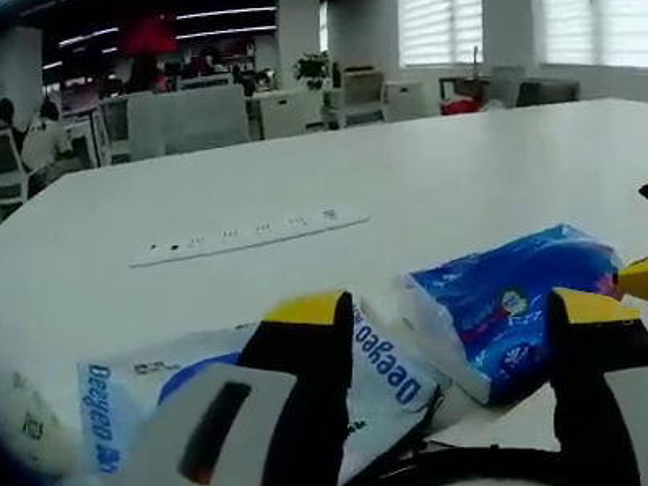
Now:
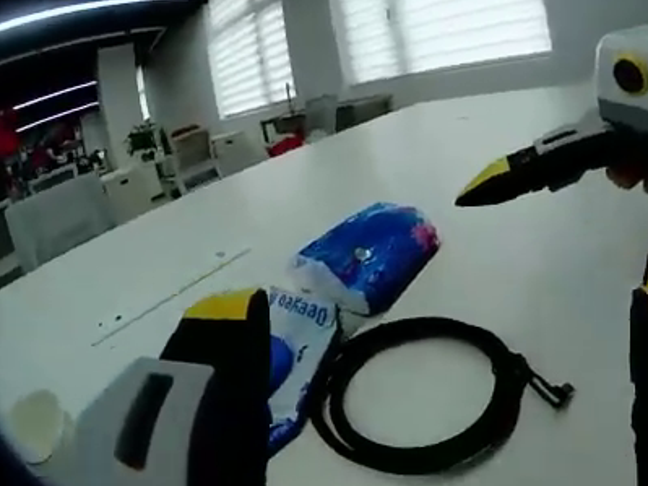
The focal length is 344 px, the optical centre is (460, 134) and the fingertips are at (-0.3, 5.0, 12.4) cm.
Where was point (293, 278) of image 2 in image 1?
[399, 297]
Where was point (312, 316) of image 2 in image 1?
[394, 383]
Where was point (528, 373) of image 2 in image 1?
out of view
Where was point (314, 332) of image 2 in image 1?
[388, 409]
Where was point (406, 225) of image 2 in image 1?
[593, 271]
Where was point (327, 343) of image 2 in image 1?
[400, 435]
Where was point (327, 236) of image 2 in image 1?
[470, 264]
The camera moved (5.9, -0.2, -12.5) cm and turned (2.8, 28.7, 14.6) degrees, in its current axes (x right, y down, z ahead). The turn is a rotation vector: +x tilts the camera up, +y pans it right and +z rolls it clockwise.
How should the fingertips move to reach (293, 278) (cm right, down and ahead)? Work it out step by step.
Match in image 1: (399, 297)
Lens distortion: too large to triangulate
Depth: about 29.1 cm
Right of the camera: about -16.6 cm
Down from the camera: about 14.3 cm
Offset = (right, down, depth) - fingertips = (-16.6, 14.3, 29.1) - (-0.3, 5.0, 12.4) = (-16.3, 9.3, 16.7) cm
Between the fingers? no
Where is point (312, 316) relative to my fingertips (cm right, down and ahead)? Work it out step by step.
Match in image 1: (394, 383)
Lens distortion: significant, but it mostly cancels in the depth
Corrected for the turn = (394, 383) rotated by (-2.8, -28.7, -14.6) degrees = (267, 503)
Parallax in y = 503 - 316 = 187 px
Pixels from centre = 503 - 134 = 369 px
Depth = (focal length * move down - pixels from centre * move ahead) / parallax = (344 * (-0.2) - 369 * (-12.5)) / 187 = (-68.8 - (-4612.5)) / 187 = 4543.7 / 187 = 24.3 cm
Right of the camera: about -12.5 cm
Down from the camera: about 15.4 cm
Offset = (right, down, depth) - fingertips = (-12.5, 15.4, 24.3) - (-0.3, 5.0, 12.4) = (-12.2, 10.4, 11.9) cm
Between the fingers? no
